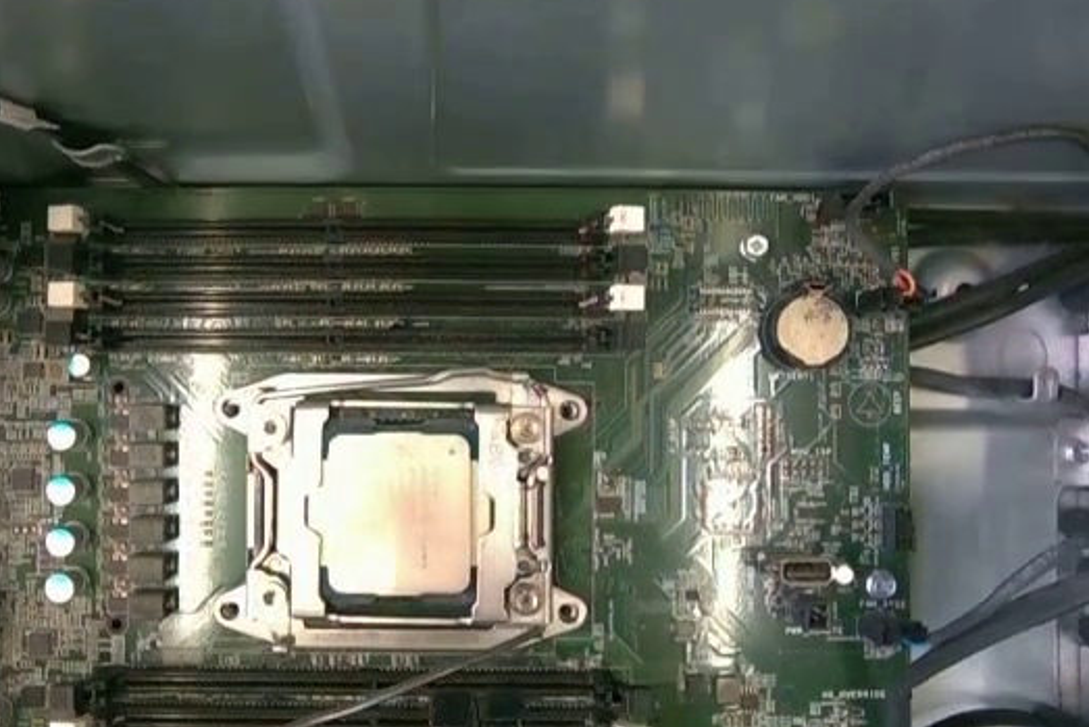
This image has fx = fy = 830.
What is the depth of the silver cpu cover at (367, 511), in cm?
22.5
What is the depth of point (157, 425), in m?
0.224
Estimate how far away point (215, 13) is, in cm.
14.5
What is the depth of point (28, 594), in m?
0.230
